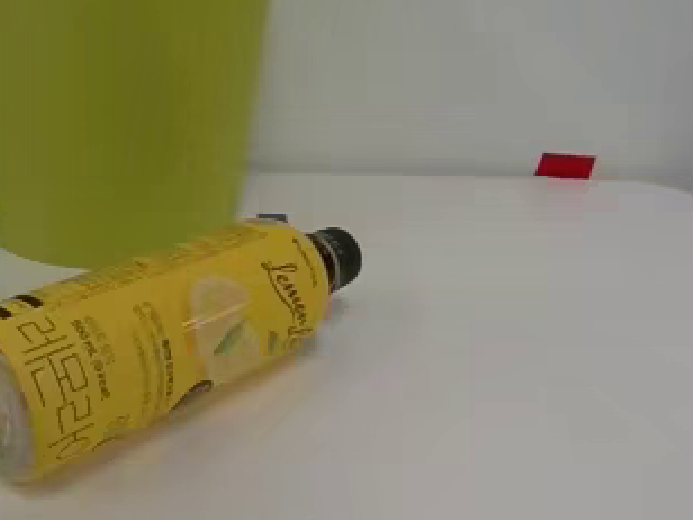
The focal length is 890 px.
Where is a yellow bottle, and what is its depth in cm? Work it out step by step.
Pixel: (140, 347)
Edge pixels: (132, 261), (180, 406)
Apparent size = sqrt((180 - 132)**2 + (406 - 261)**2) = 153 px
True size ~ 5.9 cm
Distance = focal length * true size / apparent size = 890 * 5.9 / 153 = 34.3 cm
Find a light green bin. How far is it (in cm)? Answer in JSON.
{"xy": [104, 16], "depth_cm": 41.4}
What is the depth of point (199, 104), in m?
0.459
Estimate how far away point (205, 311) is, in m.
0.341
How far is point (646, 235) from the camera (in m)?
0.578
